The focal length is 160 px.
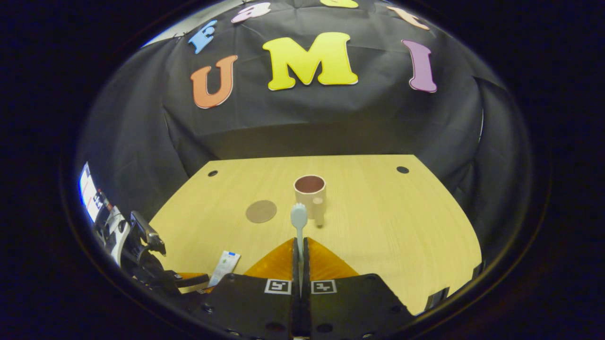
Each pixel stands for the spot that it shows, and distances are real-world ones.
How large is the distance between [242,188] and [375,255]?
1.568 feet

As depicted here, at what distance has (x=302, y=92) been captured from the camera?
0.497 m

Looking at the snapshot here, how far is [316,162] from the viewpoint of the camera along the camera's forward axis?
0.628m

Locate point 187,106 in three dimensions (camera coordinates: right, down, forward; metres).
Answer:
(-0.633, -0.420, 0.557)

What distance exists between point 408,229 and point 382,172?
0.281m

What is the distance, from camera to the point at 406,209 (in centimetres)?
34.7

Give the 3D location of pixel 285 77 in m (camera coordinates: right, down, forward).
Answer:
(-0.071, -0.424, 0.469)

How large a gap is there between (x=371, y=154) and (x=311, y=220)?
1.479ft

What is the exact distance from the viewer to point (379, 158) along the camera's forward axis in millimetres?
602

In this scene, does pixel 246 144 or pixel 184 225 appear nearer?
pixel 184 225

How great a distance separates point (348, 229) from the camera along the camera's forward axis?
13.12 inches

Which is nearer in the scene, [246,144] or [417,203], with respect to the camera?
[417,203]

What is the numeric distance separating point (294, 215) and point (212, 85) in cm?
76.7

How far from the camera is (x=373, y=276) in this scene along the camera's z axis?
64 millimetres

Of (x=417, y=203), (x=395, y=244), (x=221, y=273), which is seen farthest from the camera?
(x=417, y=203)

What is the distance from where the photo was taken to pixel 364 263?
24.5 cm

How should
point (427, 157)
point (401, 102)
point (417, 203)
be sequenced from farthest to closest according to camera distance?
1. point (427, 157)
2. point (401, 102)
3. point (417, 203)

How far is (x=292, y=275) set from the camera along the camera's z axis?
0.258 feet

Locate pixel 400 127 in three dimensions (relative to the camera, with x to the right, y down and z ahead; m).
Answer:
(0.401, -0.221, 0.506)

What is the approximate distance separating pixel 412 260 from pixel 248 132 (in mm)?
772

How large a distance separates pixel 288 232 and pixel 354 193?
233 mm

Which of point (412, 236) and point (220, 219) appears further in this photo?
point (220, 219)

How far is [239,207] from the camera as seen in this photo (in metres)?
0.427
